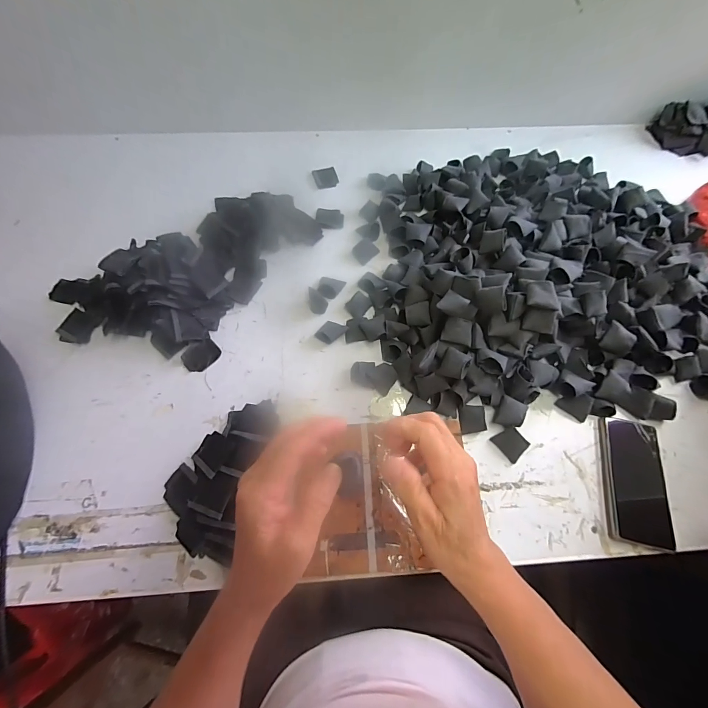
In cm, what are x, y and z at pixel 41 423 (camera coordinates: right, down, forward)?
(-43.7, 9.7, 48.0)

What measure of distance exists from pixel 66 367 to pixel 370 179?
640mm

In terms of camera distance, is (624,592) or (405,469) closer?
(405,469)

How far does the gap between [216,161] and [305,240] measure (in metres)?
0.615

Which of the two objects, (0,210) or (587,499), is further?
(0,210)

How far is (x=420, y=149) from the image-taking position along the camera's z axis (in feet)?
2.533

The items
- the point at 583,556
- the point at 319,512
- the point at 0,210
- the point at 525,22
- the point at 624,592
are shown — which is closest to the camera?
the point at 319,512

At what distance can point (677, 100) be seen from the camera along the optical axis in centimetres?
77.5

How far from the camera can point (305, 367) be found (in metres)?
0.532

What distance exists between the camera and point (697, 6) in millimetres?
647

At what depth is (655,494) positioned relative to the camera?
0.461 meters

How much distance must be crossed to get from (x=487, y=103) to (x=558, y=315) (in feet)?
1.987

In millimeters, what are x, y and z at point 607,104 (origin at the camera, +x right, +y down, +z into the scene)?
(574, -565, 775)

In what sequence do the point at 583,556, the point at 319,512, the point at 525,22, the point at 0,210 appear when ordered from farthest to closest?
1. the point at 0,210
2. the point at 525,22
3. the point at 583,556
4. the point at 319,512

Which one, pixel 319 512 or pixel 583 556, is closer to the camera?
pixel 319 512

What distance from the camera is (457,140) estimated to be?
774 mm

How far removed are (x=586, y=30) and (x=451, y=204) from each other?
453 millimetres

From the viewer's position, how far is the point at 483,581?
236mm

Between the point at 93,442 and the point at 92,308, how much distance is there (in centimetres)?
22.6

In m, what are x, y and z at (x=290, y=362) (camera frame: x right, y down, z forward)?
(-0.099, 0.014, 0.534)

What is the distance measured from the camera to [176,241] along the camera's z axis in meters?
0.554

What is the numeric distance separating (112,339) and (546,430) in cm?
67.5

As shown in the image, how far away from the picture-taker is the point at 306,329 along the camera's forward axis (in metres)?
0.557
